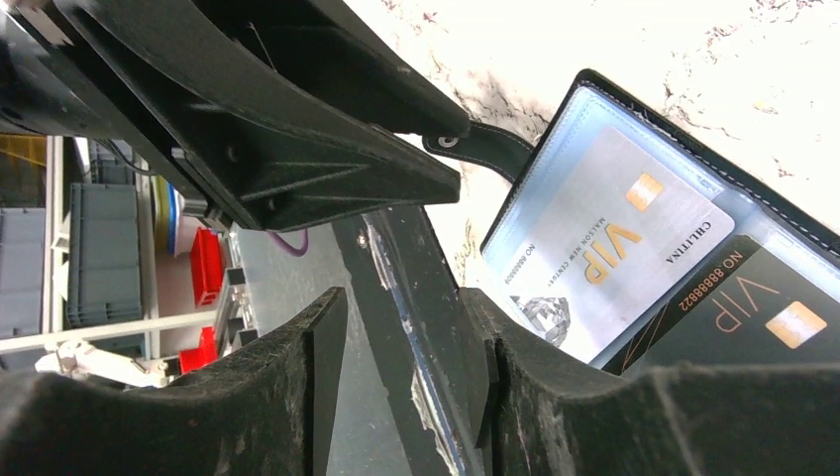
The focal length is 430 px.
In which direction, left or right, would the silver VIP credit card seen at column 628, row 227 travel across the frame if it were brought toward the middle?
left

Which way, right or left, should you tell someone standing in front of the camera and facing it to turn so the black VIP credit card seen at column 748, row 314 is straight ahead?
left

